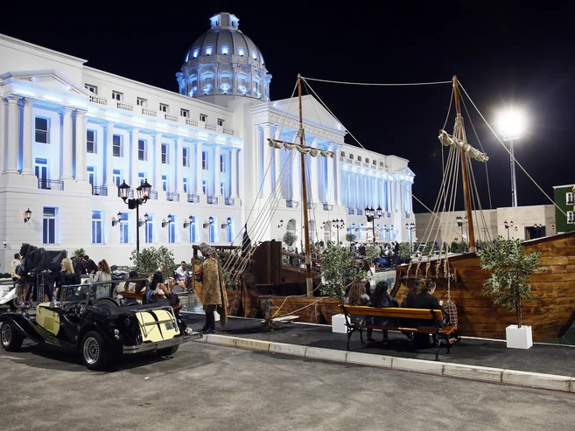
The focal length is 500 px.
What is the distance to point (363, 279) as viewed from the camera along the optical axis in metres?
13.6

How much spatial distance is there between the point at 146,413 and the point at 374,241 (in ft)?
118

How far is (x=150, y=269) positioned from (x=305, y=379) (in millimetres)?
14722

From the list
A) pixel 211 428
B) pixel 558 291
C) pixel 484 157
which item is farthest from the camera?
pixel 484 157

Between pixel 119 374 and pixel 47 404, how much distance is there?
6.00 feet

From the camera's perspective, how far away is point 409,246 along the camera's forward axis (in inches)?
1761

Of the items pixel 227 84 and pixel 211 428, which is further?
pixel 227 84

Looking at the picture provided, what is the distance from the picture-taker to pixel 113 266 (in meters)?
35.1

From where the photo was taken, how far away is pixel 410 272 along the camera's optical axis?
1213 centimetres

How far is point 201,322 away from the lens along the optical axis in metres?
14.3

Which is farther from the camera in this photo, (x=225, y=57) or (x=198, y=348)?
(x=225, y=57)

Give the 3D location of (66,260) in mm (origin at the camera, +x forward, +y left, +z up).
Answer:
(17802, 7794, -1571)

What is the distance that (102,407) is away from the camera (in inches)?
263

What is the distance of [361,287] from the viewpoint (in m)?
11.5

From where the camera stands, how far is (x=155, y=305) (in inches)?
384

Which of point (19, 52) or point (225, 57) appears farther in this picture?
point (225, 57)

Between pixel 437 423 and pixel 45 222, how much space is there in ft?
119

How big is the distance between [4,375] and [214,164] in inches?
1831

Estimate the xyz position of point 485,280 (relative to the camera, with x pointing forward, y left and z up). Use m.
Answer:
(10.93, -4.35, -1.42)

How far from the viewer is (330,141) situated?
65.5m

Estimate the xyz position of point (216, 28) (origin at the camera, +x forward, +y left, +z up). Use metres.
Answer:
(75.92, 10.70, 28.30)

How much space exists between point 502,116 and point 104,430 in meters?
51.8

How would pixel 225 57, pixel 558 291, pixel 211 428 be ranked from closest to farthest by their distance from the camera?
pixel 211 428
pixel 558 291
pixel 225 57
